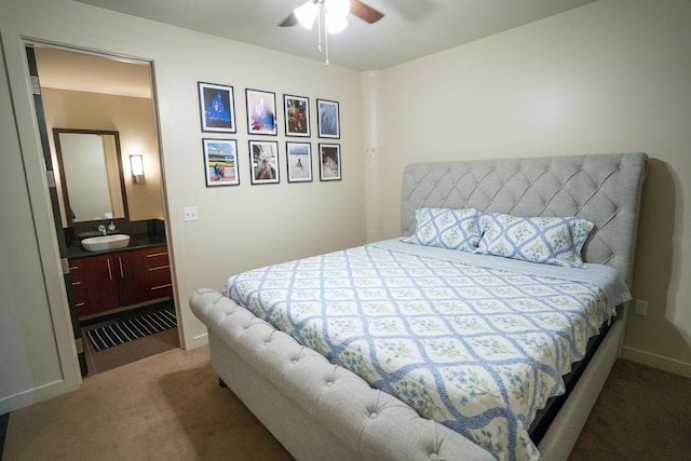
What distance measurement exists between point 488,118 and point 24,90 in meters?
3.42

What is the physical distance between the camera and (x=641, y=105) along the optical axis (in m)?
2.29

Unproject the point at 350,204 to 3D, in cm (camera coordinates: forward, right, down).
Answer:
(402, 6, -31)

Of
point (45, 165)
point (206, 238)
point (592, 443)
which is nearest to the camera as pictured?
point (592, 443)

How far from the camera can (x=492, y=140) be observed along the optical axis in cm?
308

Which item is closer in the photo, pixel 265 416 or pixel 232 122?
pixel 265 416

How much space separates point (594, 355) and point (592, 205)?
1085 millimetres

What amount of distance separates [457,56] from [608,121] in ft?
4.64

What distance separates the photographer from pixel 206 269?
2.95 m

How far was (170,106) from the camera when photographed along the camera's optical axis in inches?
102

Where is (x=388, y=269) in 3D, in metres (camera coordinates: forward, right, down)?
(2.39, 0.30, 0.28)

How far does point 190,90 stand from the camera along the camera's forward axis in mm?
2707

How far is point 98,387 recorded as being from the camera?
2.39 m

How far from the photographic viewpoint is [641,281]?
7.98 feet

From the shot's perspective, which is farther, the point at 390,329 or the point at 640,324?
the point at 640,324

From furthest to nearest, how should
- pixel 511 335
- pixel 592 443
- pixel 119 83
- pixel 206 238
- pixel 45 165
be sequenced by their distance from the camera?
1. pixel 119 83
2. pixel 206 238
3. pixel 45 165
4. pixel 592 443
5. pixel 511 335

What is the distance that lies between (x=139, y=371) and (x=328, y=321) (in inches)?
74.2

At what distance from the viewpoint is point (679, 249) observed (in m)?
2.26

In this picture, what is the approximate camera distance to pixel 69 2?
2168 millimetres

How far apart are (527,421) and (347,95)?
3.50 m

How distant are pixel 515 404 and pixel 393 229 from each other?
3037 millimetres

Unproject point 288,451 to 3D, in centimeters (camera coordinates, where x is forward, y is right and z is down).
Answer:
(168, -28, 110)

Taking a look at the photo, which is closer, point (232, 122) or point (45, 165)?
point (45, 165)
